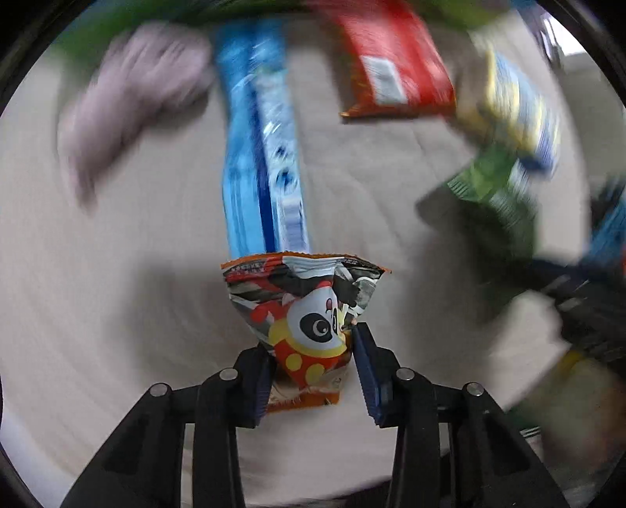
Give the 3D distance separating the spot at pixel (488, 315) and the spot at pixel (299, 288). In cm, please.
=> 19.5 cm
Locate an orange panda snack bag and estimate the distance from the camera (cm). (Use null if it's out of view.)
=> (305, 312), 8.0 cm
